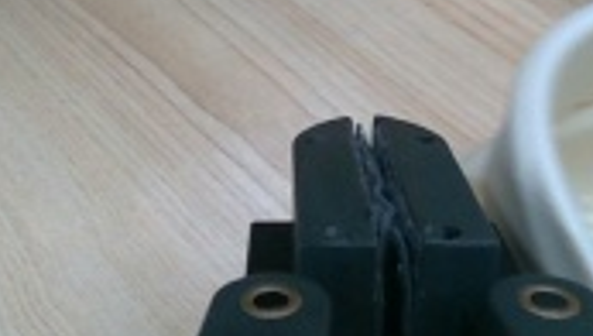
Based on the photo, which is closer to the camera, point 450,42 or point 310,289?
point 310,289

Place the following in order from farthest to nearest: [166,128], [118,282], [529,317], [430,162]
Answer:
1. [166,128]
2. [118,282]
3. [430,162]
4. [529,317]

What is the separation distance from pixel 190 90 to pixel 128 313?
0.201 ft

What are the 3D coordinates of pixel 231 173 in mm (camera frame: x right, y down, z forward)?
(-16, 1, 182)

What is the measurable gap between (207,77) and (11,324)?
7.7 centimetres

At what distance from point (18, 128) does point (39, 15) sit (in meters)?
0.039

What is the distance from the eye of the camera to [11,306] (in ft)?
0.543

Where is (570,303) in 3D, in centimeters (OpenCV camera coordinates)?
(2.6, 1.3, 7.2)

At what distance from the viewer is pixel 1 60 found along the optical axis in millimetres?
202

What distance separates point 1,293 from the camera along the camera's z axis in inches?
6.58

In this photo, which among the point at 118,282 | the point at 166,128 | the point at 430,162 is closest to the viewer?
the point at 430,162

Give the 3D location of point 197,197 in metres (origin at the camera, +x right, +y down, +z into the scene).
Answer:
(-0.024, 0.007, 0.178)

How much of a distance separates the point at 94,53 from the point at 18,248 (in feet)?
0.192

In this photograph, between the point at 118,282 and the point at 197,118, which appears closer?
the point at 118,282

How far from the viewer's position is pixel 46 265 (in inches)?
6.71

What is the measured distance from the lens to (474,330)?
76 mm

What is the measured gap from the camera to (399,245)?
83mm

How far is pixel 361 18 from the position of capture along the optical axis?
20.6cm

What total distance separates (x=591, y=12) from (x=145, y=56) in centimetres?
12.7

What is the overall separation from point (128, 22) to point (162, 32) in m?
0.011

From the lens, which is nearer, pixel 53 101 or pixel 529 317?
pixel 529 317

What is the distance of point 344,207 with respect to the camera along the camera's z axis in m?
0.086

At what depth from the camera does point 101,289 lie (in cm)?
16.7
